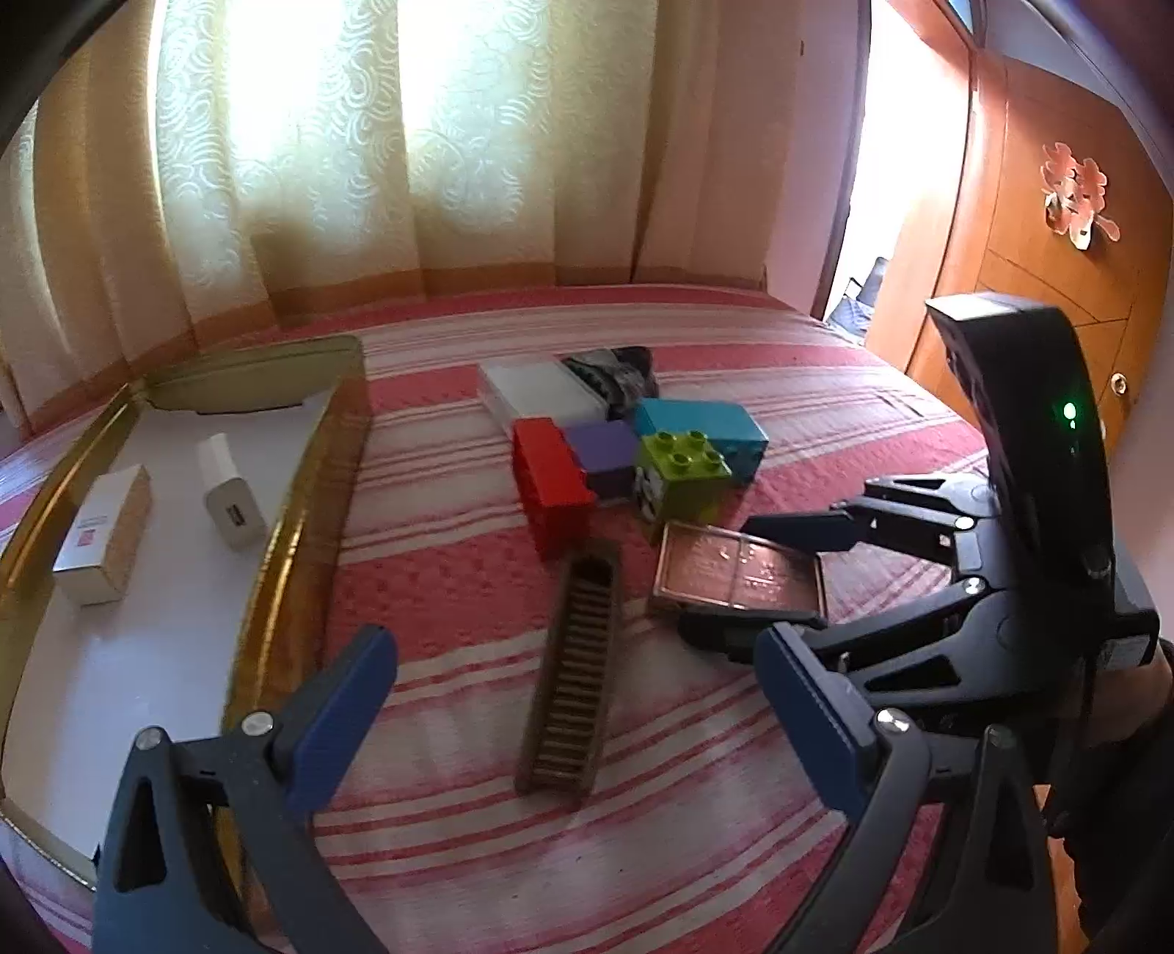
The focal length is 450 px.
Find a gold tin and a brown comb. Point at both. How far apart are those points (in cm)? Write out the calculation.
Gold tin: at (323, 470), depth ≈ 16.2 cm
Brown comb: at (577, 676), depth ≈ 13.7 cm
Offset in the image plane ≈ 12.3 cm
Depth offset = 16.2 - 13.7 = 2.5 cm
Total distance = √(offset in the image plane² + depth offset²) = √(12.3² + 2.5²) = 12.6 cm
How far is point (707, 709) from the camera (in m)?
0.142
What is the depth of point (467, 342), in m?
0.351
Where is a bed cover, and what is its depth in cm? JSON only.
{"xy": [456, 830], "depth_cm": 10.4}
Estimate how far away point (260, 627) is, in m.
0.097
